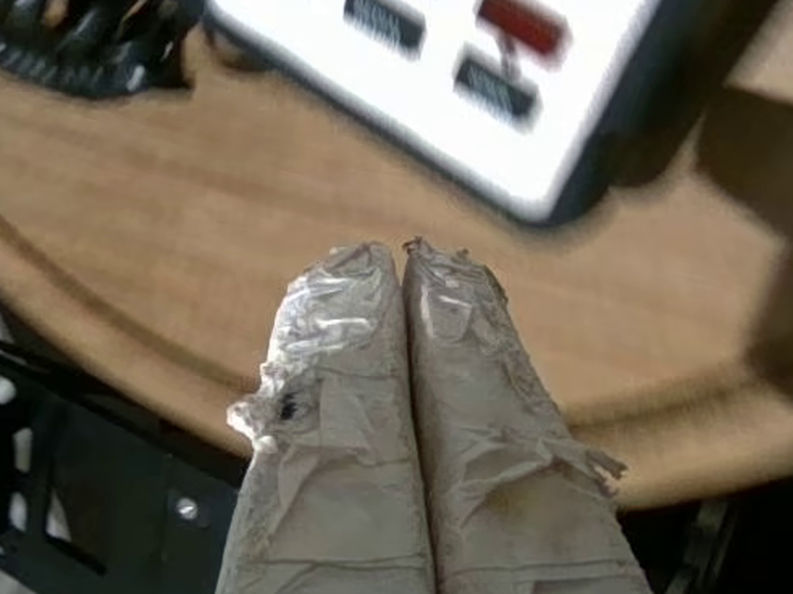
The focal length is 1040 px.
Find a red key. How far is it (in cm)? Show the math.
Location: (507, 12)
Edge pixels: (482, 0), (560, 43)
Span in the image = √((560 - 482)² + (43 - 0)²) = 89 px
Physical span ≈ 1.3 cm
Distance from the camera = focal length × physical span / span in the image = 1040 × 1.3 / 89 = 15.2 cm
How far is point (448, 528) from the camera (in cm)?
8.9
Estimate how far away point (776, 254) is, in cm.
18.2
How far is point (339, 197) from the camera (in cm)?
23.4
